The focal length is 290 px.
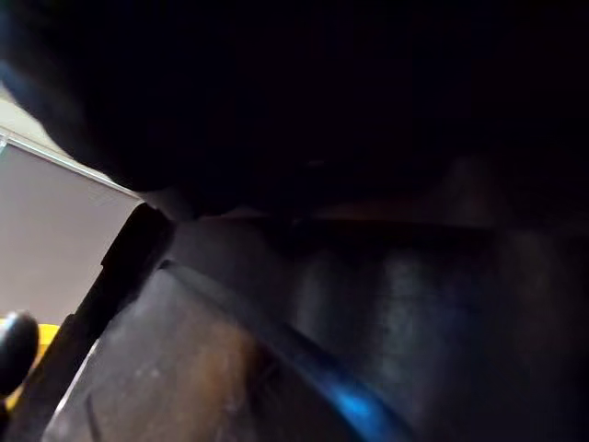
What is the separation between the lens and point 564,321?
10.1cm

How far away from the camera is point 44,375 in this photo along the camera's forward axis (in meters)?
0.22

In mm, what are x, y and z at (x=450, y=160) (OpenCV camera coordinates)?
(71, -31, 121)

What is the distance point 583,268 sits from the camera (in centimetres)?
9.9

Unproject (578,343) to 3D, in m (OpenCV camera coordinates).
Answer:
(0.099, 0.036, 0.095)

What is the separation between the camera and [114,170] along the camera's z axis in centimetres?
15.5

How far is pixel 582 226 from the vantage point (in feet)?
0.34

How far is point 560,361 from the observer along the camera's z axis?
10.5 centimetres

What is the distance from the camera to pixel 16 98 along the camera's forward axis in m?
0.12

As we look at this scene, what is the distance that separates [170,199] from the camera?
0.522ft

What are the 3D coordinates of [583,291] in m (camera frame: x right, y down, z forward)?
(0.095, 0.018, 0.090)

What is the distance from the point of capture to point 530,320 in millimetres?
118
